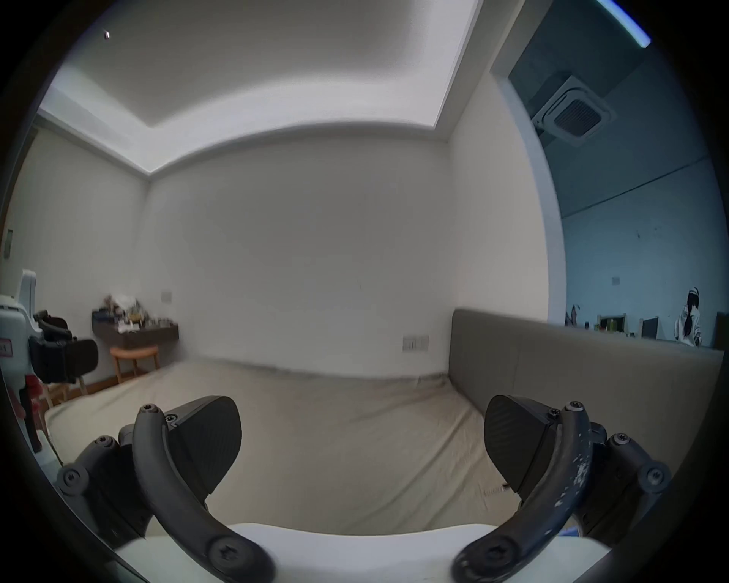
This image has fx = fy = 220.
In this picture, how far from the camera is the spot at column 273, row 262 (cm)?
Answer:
Maybe 143.5 centimetres.
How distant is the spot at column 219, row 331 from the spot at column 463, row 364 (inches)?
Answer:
Approximately 68.9 inches.
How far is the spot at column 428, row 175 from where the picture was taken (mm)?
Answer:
The camera is 1431 millimetres from the spot at column 428, row 175.
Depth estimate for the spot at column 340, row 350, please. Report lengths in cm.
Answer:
It's 141.7 centimetres away.
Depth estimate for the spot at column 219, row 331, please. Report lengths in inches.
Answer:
56.5 inches or so.
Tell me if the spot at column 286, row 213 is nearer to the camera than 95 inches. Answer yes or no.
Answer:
Yes
